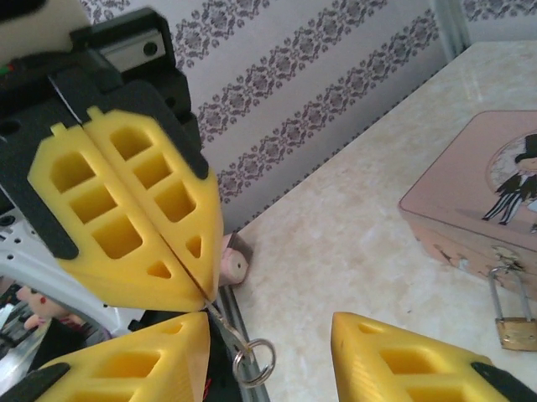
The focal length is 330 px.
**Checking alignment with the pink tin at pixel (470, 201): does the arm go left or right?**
Right

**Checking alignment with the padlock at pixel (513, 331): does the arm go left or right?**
Right

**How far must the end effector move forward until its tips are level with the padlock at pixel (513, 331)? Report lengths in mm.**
140 mm

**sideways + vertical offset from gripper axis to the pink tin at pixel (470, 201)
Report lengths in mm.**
Right: 202 mm / down: 67 mm

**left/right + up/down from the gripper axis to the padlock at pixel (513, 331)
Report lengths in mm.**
Right: 215 mm / down: 152 mm

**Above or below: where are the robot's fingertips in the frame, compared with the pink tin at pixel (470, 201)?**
Below

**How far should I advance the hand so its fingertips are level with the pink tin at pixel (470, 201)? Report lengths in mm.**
227 mm

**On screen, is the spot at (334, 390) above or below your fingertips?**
Below

